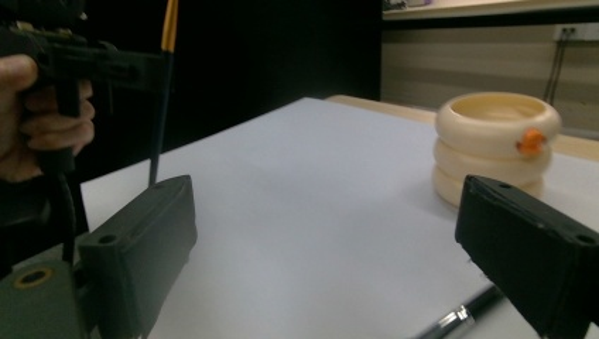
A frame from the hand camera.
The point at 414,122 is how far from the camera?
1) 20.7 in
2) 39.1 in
1
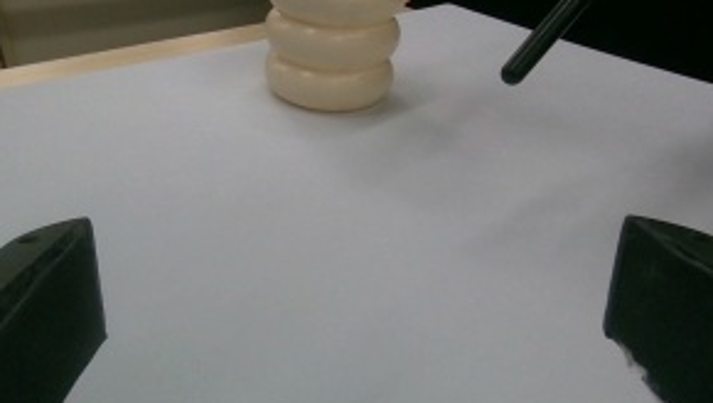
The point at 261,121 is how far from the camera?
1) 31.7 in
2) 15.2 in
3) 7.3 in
2
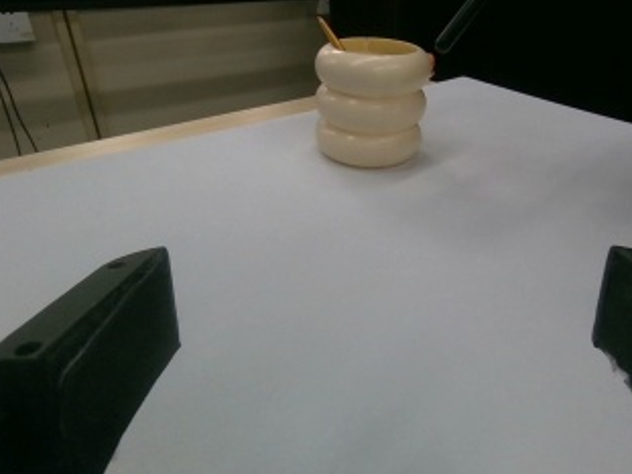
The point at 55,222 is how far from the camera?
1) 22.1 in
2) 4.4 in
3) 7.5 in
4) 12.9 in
4
